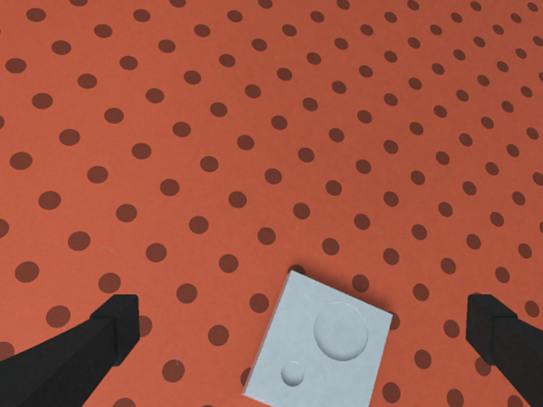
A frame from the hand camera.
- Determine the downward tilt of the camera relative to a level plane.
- 64 degrees.
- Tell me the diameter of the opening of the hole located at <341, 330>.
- 4.5 centimetres.
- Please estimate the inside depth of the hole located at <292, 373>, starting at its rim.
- 0.4 centimetres.
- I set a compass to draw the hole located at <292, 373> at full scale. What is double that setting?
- 1.8 centimetres.
